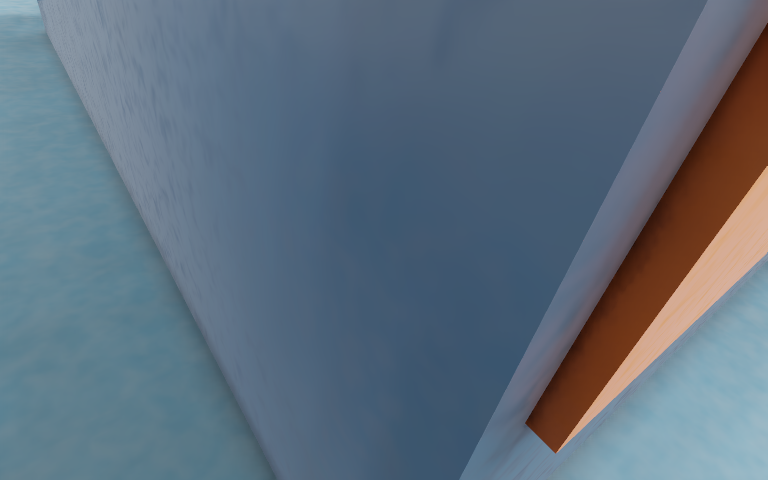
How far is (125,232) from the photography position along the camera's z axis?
2.782 ft

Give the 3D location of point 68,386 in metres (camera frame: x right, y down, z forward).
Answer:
(-0.424, 0.197, 0.575)

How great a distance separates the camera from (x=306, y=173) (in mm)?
252

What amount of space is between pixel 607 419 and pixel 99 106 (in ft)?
3.95

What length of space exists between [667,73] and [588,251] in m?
0.06

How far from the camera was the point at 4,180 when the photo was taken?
927 mm

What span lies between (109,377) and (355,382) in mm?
496

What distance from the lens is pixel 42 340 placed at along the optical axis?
626 millimetres

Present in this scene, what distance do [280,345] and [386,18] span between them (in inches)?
11.40

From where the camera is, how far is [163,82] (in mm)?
463

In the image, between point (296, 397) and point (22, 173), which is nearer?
point (296, 397)

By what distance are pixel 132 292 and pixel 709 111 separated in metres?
0.80

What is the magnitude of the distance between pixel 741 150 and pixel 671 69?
0.06m

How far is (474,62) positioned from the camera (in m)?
0.14

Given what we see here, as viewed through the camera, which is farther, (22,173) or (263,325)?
(22,173)

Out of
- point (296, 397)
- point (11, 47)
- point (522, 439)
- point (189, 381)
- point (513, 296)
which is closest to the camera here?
point (513, 296)

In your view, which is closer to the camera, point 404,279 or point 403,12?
point 403,12

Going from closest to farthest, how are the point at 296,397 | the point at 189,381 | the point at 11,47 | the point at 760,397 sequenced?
the point at 296,397 < the point at 189,381 < the point at 760,397 < the point at 11,47

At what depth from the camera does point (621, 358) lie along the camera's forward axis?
0.18 meters

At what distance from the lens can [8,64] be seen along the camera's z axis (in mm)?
1467

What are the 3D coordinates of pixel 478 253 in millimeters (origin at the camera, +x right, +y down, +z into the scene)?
(35, 5, 158)

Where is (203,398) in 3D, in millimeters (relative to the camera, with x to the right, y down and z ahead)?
(-249, 218, 590)

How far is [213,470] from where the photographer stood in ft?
1.70
